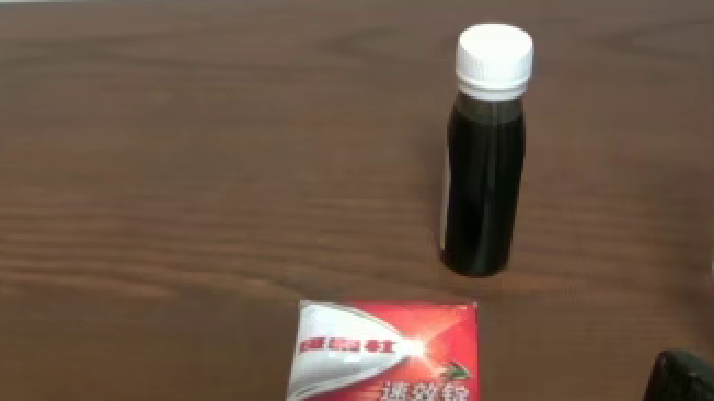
Operator: Still short of the white cap after the jaws advance 0.08 metres straight ahead?
Robot: Yes
Operator: Tell me how far into the scene the bottle sits, measured from the camera. Answer in a sentence.
Robot: I'd estimate 0.289 metres.
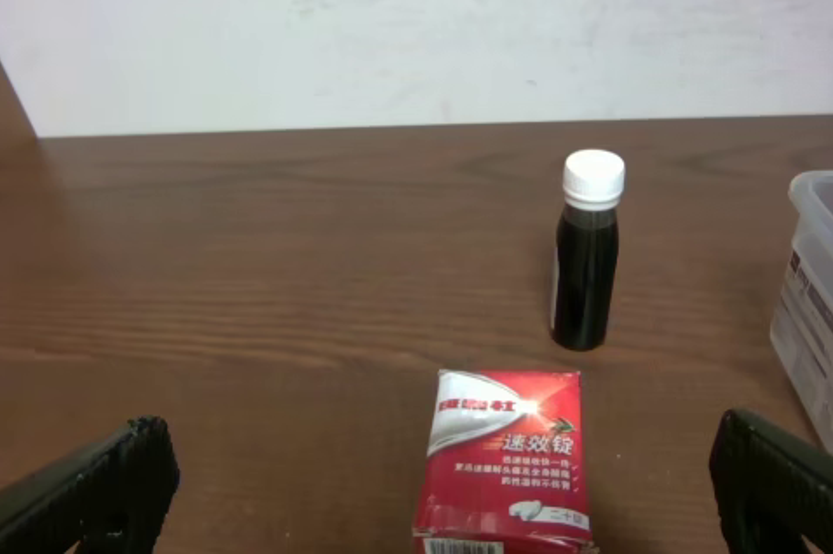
Operator: Still short of the bottle after the jaws advance 0.09 metres straight ahead?
Robot: Yes
Operator: Tell me how far into the scene the white cap sits, measured from the camera. Answer in a sentence.
Robot: I'd estimate 0.274 metres.
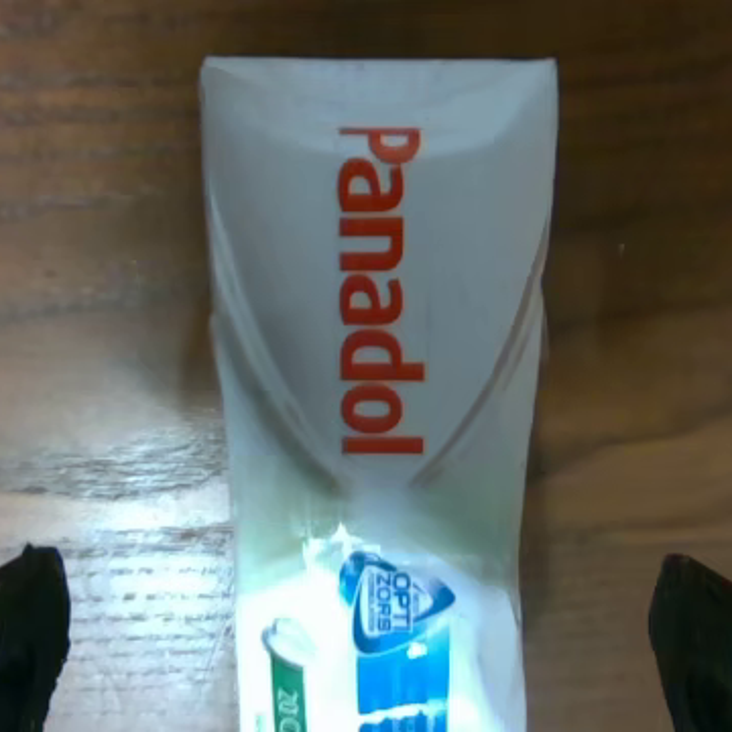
Operator: Tell me how far into the scene the white packet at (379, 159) sits, measured from the camera. Answer in a sentence.
Robot: I'd estimate 0.086 metres.
